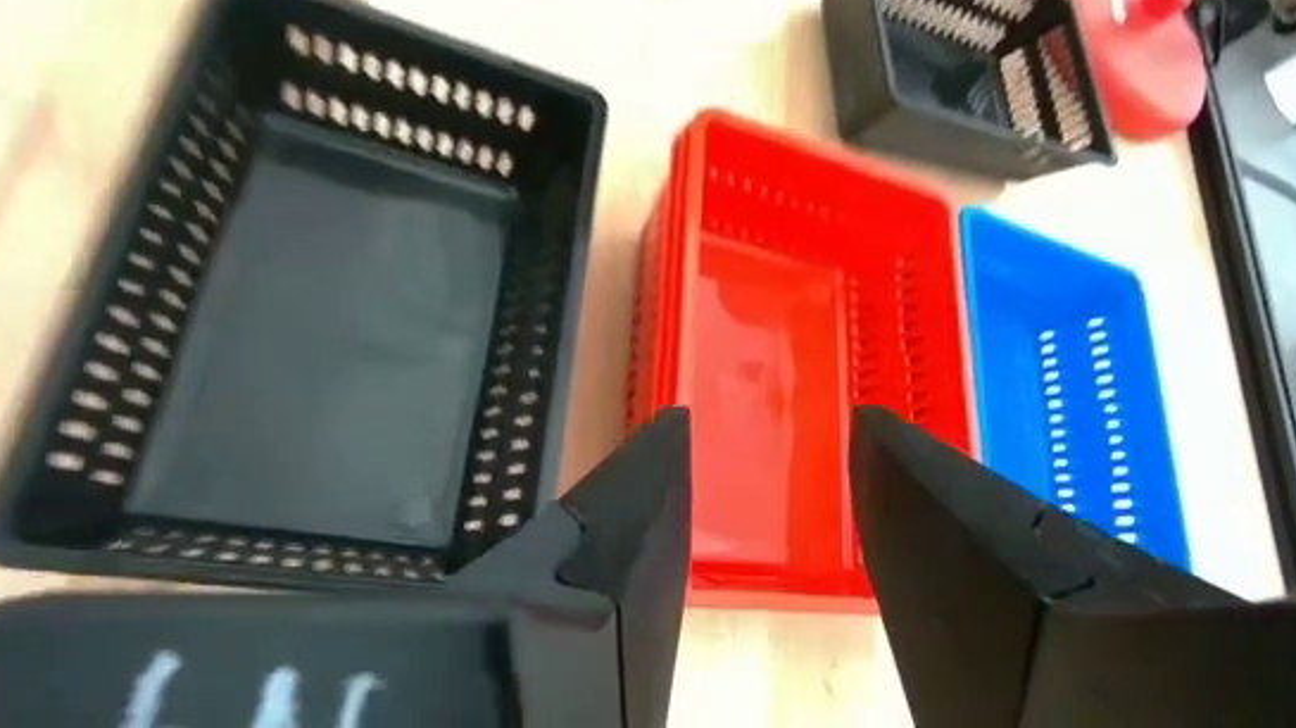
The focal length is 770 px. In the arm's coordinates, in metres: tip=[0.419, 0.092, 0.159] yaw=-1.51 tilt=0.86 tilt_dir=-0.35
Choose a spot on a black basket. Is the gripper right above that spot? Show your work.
Black basket: pixel (293, 429)
Spot straight below the gripper: (517, 543)
Error right in the image ≈ -0.069 m
Error up in the image ≈ 0.027 m
Image right, in the arm's axes = (cos(yaw), sin(yaw)) = (cos(-1.51), sin(-1.51)) = (0.061, -0.998)
Image up, in the arm's axes = (-sin(yaw), cos(yaw)) = (0.998, 0.061)
Move = error right × image right + error up × image up = -0.069 × (0.061, -0.998) + 0.027 × (0.998, 0.061) = (0.023, 0.071) m
New position = tip + move = (0.419, 0.092) + (0.023, 0.071) = (0.442, 0.163) m
Distance to move = √(0.023² + 0.071²) = 0.075 m
Lined up (within 0.02 m)? 0.075 ≥ 0.02, so no
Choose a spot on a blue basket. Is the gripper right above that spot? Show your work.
Blue basket: pixel (1064, 360)
Spot straight below the gripper: (517, 543)
Error right in the image ≈ 0.250 m
Error up in the image ≈ 0.095 m
Image right, in the arm's axes = (cos(yaw), sin(yaw)) = (cos(-1.51), sin(-1.51)) = (0.061, -0.998)
Image up, in the arm's axes = (-sin(yaw), cos(yaw)) = (0.998, 0.061)
Move = error right × image right + error up × image up = 0.250 × (0.061, -0.998) + 0.095 × (0.998, 0.061) = (0.110, -0.244) m
New position = tip + move = (0.419, 0.092) + (0.110, -0.244) = (0.529, -0.152) m
Distance to move = √(0.110² + (-0.244)²) = 0.268 m
Lined up (within 0.02 m)? 0.268 ≥ 0.02, so no
